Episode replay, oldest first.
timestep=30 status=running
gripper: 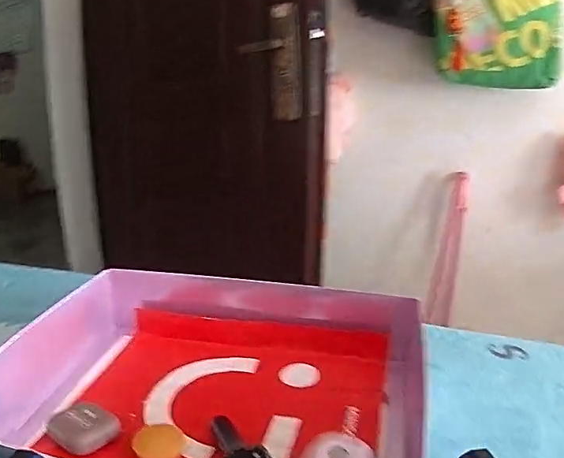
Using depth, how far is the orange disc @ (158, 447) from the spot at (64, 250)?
Roughly 292.8 cm in a straight line.

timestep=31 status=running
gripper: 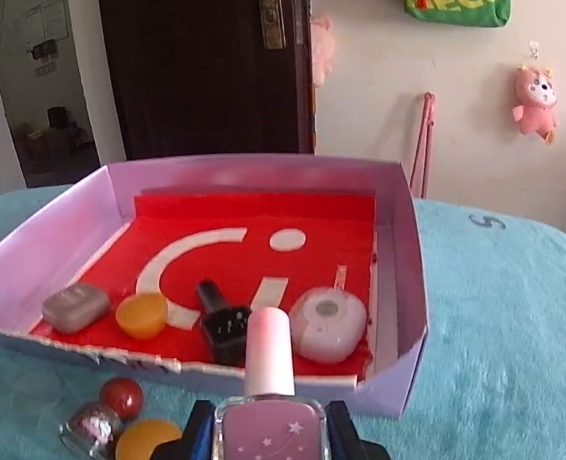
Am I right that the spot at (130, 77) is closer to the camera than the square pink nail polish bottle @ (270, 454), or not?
no

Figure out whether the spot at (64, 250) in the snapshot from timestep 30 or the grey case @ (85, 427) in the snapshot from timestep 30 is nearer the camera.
The grey case @ (85, 427) in the snapshot from timestep 30 is the nearer one.

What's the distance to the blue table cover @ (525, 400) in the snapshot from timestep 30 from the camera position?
Maybe 37.0 cm.

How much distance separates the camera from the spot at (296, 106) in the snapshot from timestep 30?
I'd estimate 101.6 cm.

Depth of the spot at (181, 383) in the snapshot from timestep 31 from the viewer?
Roughly 19.2 cm.

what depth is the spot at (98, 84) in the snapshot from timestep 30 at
I'd say 135.3 cm.

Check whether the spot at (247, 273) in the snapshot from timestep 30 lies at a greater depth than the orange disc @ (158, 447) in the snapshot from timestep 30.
yes

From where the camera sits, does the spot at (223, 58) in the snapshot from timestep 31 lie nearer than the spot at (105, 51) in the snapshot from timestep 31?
yes

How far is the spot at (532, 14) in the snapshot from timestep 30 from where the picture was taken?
Approximately 93.8 cm.

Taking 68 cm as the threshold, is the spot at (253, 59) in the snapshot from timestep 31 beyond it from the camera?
yes

